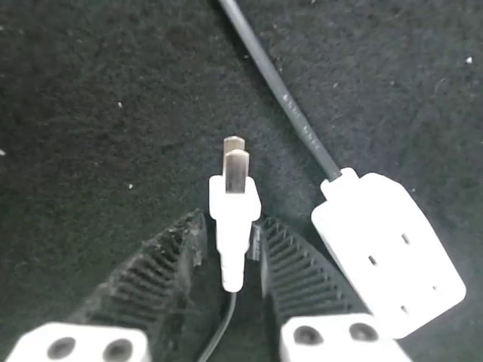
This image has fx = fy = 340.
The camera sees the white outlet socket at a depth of 105mm.
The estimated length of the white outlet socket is 55mm.
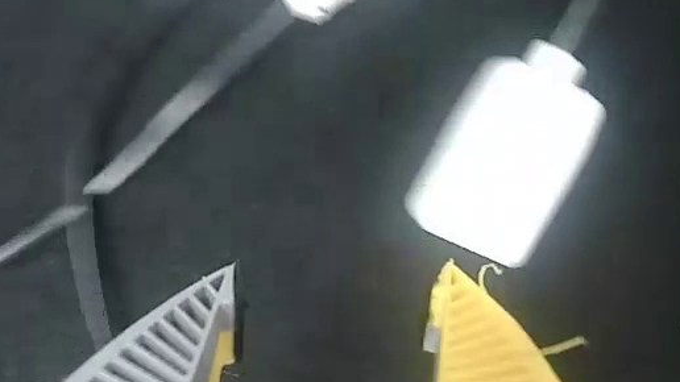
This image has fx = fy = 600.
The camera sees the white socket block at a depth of 142mm.
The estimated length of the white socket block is 52mm.
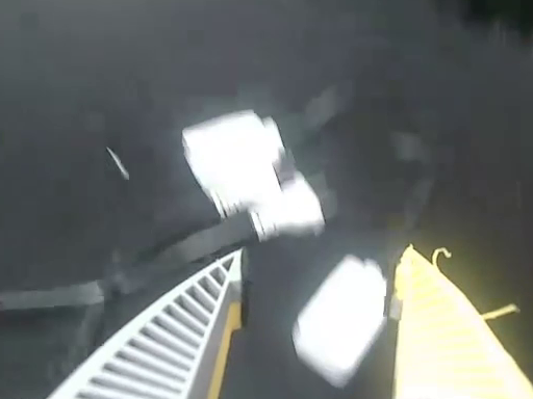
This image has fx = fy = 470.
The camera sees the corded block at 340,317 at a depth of 243mm.
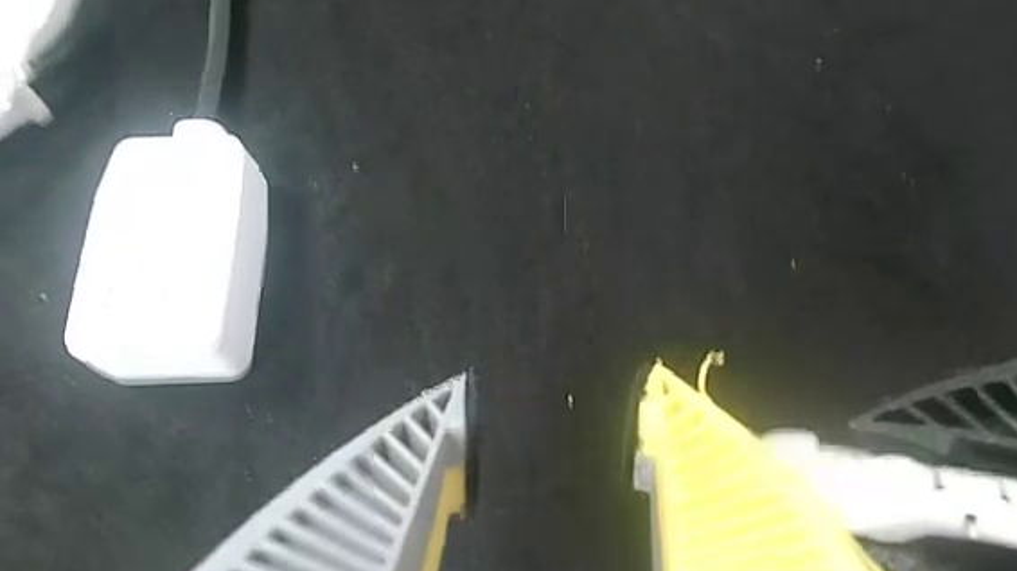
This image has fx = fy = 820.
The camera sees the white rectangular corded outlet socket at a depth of 153mm.
